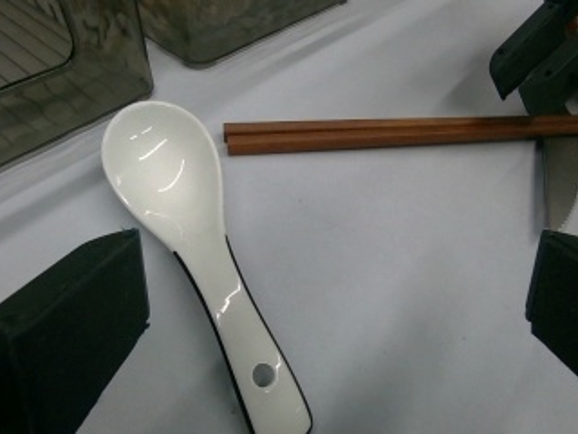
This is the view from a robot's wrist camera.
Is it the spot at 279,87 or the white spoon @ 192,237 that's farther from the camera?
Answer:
the spot at 279,87
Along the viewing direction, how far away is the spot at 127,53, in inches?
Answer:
approximately 6.9 inches
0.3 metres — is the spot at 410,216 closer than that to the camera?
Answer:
yes
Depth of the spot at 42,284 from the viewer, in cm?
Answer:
approximately 6.5 centimetres
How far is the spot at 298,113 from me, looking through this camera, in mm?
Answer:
approximately 203 millimetres
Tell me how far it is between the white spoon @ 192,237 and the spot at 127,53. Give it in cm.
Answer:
approximately 9.7 centimetres
